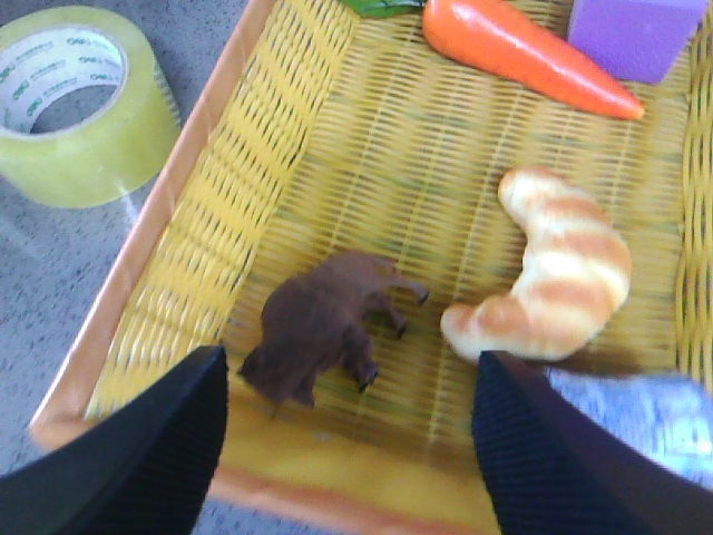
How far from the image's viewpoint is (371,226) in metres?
0.299

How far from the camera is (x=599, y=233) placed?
0.839 ft

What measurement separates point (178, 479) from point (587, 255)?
21.3 cm

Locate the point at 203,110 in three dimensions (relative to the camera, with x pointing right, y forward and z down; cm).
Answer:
(-6.8, 24.9, -6.5)

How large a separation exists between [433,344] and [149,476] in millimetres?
207

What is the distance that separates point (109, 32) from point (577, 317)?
289mm

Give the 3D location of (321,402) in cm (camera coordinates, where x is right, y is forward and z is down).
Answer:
(-1.5, 25.8, 6.9)

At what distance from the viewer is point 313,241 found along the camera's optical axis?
0.295m

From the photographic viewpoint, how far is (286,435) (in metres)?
0.231

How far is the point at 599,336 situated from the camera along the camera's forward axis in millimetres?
271

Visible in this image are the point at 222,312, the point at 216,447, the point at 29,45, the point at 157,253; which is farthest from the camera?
the point at 29,45

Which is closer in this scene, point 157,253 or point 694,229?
point 157,253

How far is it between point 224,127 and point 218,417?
0.179 meters

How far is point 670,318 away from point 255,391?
0.206 m

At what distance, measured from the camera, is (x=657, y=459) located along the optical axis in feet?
0.691

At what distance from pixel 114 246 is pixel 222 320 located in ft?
0.282

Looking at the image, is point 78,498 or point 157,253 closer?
point 78,498

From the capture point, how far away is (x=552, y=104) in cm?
33.2

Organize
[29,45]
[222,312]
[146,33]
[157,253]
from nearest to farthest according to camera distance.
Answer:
[157,253] < [222,312] < [29,45] < [146,33]

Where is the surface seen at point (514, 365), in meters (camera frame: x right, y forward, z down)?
(0.031, 0.106, 0.021)

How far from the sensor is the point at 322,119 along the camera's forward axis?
0.327 m

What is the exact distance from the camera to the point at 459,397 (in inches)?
10.23

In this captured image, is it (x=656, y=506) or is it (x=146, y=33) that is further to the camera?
(x=146, y=33)
